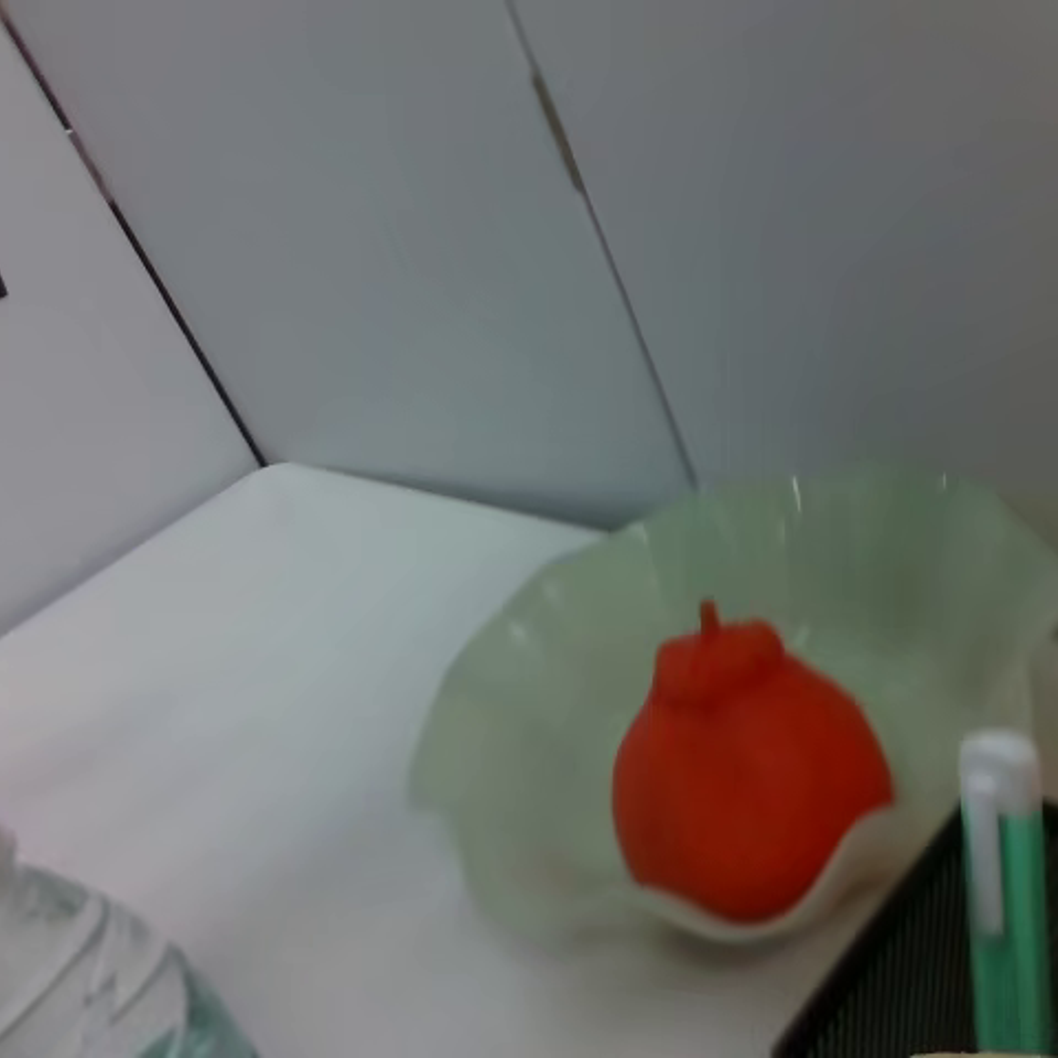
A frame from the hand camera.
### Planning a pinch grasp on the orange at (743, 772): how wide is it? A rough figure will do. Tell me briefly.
8 centimeters or so.

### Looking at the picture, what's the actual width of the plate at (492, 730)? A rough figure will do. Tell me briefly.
Just about 21 centimeters.

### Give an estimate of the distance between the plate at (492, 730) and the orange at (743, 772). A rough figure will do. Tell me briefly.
Around 12 centimeters.

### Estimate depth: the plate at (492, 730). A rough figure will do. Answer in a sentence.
I'd say 47 centimeters.

